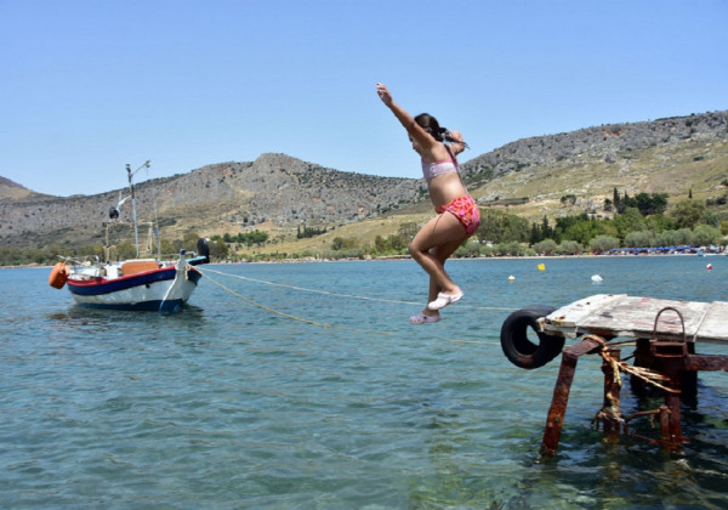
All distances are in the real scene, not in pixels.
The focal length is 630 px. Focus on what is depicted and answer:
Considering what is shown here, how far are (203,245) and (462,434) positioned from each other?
26300mm

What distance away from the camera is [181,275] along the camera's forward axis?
37.1 meters

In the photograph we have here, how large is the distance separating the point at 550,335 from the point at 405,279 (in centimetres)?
6894

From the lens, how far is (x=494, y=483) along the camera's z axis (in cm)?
801

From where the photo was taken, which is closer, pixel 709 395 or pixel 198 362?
pixel 709 395

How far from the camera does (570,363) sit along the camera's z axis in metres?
8.35

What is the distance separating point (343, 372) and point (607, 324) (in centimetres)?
841

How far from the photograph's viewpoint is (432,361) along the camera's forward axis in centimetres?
1686

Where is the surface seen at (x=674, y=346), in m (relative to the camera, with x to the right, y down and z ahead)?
(4.08, 1.21, 8.23)

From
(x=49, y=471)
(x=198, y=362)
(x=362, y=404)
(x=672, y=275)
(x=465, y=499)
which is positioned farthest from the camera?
(x=672, y=275)

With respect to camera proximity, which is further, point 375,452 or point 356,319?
point 356,319

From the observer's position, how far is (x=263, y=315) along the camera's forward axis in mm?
35188

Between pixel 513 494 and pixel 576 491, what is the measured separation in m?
0.79

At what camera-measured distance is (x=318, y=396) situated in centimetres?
1302

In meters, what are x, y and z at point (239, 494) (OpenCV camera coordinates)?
(-1.57, 3.02, 7.88)

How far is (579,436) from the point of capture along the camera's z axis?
9711 millimetres

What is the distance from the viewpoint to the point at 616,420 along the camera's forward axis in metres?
8.88

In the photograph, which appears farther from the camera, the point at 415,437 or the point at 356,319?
the point at 356,319

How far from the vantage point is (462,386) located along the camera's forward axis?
13453 millimetres

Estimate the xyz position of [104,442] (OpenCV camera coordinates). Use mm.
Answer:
(-4263, 3085, 10297)

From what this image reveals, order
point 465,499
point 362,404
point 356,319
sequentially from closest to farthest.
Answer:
1. point 465,499
2. point 362,404
3. point 356,319

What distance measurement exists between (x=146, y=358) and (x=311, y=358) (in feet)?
18.3

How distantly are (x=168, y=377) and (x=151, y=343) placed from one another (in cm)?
844
